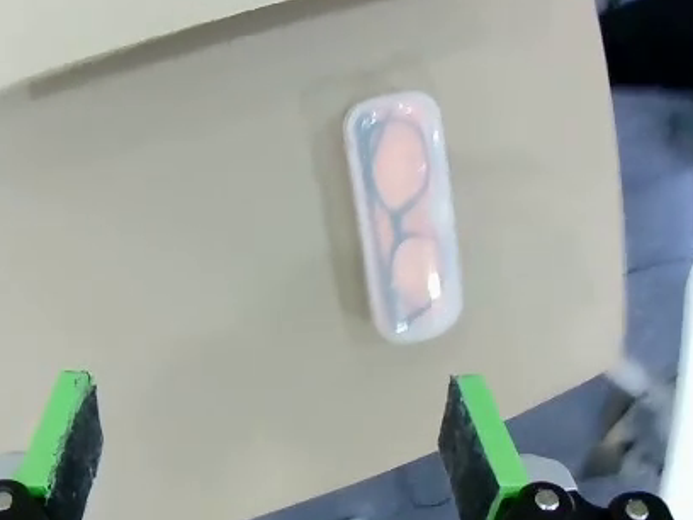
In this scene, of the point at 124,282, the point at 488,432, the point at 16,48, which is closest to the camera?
the point at 488,432

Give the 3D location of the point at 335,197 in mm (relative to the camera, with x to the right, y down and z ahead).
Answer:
(-6, -37, 367)

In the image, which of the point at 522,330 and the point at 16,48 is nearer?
the point at 16,48

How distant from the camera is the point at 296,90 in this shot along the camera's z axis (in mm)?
348

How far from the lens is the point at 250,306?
37.6cm

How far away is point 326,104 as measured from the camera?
13.90 inches

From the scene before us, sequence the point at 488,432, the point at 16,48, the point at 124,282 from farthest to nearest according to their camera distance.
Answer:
1. the point at 124,282
2. the point at 16,48
3. the point at 488,432

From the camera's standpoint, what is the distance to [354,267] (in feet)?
1.24

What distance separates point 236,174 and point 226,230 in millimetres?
34

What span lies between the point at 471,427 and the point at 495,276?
277 millimetres

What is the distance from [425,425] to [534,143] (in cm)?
19.8

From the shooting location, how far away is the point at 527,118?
1.222 feet

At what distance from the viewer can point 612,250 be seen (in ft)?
1.31

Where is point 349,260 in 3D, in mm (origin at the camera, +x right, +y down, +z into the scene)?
(2, 1, 377)

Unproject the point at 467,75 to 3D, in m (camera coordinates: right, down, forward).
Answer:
(0.075, -0.111, 0.361)

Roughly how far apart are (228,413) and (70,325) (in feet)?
0.38

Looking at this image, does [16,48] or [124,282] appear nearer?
[16,48]

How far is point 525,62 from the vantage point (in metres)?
0.36

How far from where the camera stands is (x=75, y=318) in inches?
13.71

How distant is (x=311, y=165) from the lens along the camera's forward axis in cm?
36.0

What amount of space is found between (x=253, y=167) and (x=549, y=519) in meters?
0.29

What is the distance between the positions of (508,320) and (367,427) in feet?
0.38
